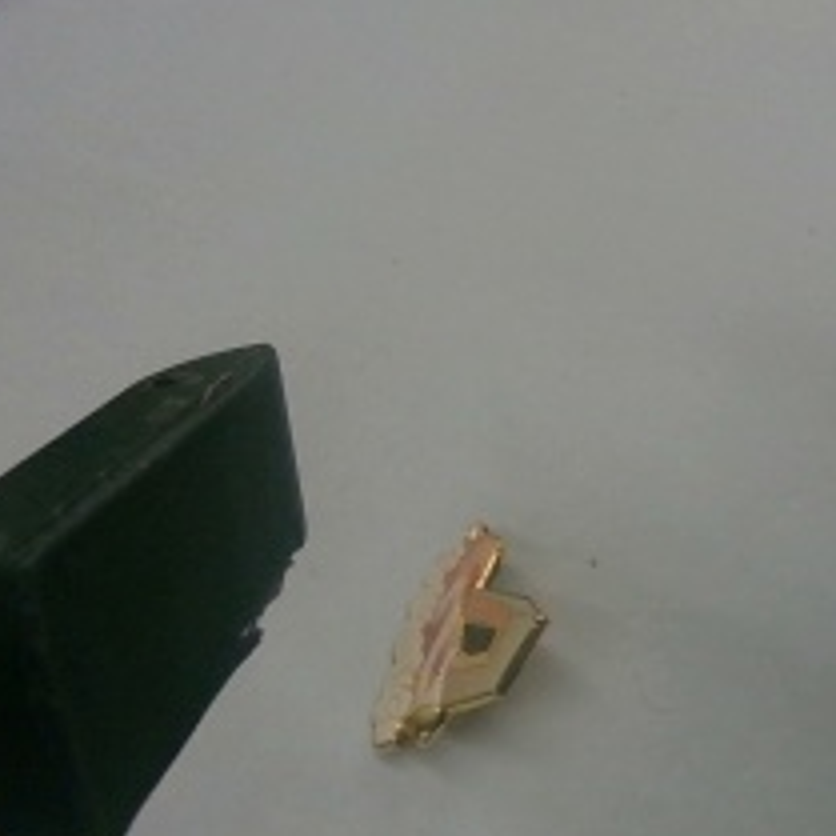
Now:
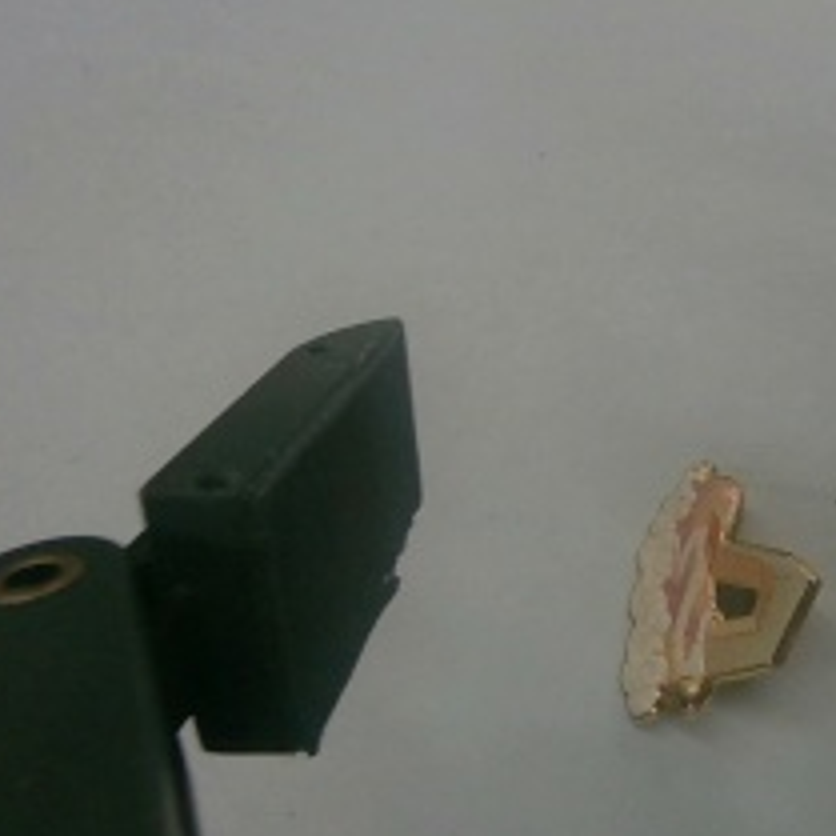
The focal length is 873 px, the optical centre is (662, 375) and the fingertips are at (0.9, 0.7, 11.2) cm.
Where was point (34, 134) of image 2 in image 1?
out of view
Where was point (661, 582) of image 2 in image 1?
[422, 625]
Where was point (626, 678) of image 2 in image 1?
[376, 710]
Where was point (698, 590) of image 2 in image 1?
[449, 631]
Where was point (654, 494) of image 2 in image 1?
[435, 550]
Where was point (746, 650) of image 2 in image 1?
[476, 679]
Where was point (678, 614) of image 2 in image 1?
[429, 652]
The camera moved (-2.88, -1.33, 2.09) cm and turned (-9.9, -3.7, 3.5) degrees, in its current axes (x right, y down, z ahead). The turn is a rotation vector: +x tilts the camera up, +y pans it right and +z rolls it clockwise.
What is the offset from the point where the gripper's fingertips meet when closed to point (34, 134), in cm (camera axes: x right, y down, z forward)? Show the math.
Match in image 1: out of view, so can't triangulate
Depth ~ 23.4 cm
Right of the camera ~ -17.0 cm
Down from the camera ~ -6.5 cm
From the fingertips = (right, down, depth) - fingertips = (-17.0, -6.5, 23.4) - (0.9, 0.7, 11.2) = (-17.9, -7.2, 12.2) cm
Between the fingers? no
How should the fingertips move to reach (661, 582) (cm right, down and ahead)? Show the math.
Match in image 1: (422, 625)
Lens distortion: small
Corrected for the turn = (422, 625) rotated by (9.9, 3.7, -3.5) degrees = (499, 477)
Shift in x = 499 - 661 = -162 px
Pixels from centre = 499 - 662 = -163 px
Depth = (focal length * move right - pixels from centre * move ahead) / shift = (873 * (-2.88) - (-163) * 2.09) / (-162) = (-2514.24 - (-340.67)) / (-162) = -2173.57 / (-162) = 13.4 cm
Right of the camera = (x - centre x) * depth / focal length = (661 - 662) * 13.4 / 873 = 0.0 cm
Down from the camera = (y - centre y) * depth / focal length = (582 - 375) * 13.4 / 873 = 3.2 cm
From the fingertips = (right, down, depth) - fingertips = (0.0, 3.2, 13.4) - (0.9, 0.7, 11.2) = (-0.9, 2.5, 2.2) cm
Between the fingers? no
